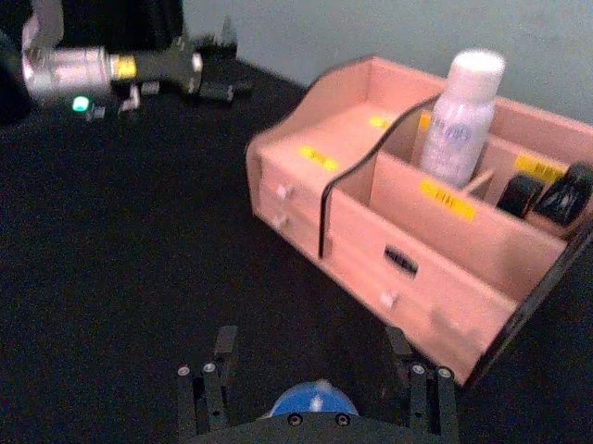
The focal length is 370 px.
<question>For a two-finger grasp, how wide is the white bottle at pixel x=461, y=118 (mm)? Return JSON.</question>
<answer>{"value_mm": 43}</answer>
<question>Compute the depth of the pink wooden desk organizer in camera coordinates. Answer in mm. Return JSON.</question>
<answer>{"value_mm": 313}</answer>
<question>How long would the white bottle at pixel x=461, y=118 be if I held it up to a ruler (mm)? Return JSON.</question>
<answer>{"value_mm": 99}</answer>
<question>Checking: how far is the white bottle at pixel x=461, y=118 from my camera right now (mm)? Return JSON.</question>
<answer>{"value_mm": 268}</answer>
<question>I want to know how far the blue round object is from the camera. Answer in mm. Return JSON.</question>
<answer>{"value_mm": 218}</answer>
